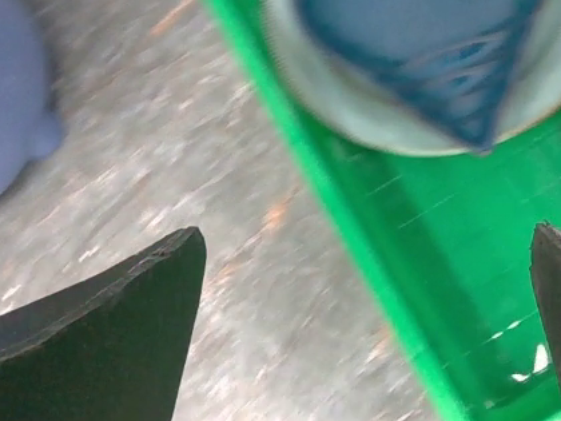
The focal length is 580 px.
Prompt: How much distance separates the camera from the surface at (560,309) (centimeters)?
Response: 12.0 cm, roughly.

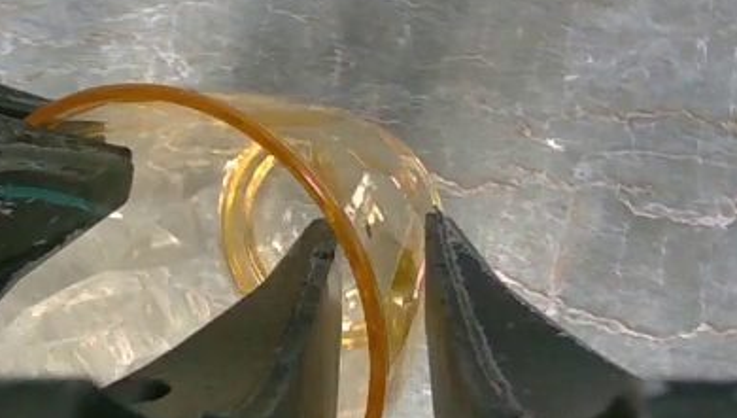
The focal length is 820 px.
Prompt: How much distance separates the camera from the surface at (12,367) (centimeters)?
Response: 28.0 cm, roughly.

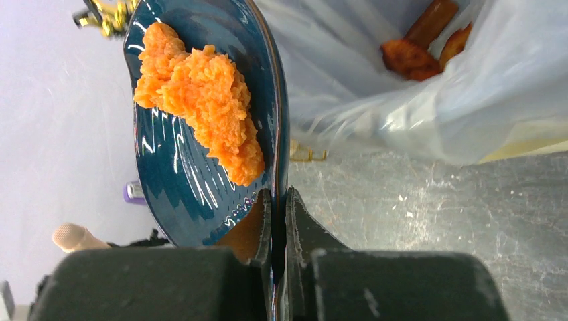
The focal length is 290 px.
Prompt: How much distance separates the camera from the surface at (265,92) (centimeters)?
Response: 14.4 cm, roughly.

